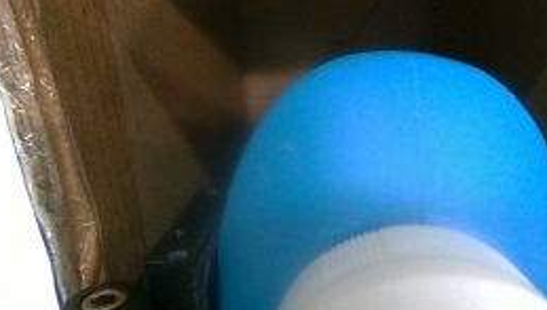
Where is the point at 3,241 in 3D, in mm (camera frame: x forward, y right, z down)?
(280, -155, 51)

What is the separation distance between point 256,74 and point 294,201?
0.529 ft

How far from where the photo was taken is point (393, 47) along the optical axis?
21.4cm

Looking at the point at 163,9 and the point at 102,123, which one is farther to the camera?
the point at 163,9

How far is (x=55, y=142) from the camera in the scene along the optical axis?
7.1 centimetres

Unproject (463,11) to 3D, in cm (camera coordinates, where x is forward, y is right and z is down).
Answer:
(16.4, 7.0, -5.3)

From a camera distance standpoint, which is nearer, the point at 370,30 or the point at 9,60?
the point at 9,60

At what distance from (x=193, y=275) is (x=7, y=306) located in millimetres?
274

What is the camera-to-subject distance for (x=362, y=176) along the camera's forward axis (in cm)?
6.8

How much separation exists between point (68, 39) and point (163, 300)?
4.4 cm

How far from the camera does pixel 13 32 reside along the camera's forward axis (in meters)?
0.066

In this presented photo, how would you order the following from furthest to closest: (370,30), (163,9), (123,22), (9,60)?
1. (370,30)
2. (163,9)
3. (123,22)
4. (9,60)

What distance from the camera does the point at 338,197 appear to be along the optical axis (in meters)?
0.068

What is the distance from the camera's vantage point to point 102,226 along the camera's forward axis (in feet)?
0.261

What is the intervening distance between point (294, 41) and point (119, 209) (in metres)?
0.163

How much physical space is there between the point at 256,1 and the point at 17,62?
165 mm

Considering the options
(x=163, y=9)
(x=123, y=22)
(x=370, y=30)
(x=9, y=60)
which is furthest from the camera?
(x=370, y=30)

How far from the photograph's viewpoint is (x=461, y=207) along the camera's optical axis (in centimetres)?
6.6

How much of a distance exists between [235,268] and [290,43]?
0.531 feet

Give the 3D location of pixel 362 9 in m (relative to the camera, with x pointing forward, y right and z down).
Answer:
(0.214, 0.042, -0.068)

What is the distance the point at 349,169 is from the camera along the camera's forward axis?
0.068m

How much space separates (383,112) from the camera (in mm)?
69

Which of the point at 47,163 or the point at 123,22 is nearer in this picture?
the point at 47,163
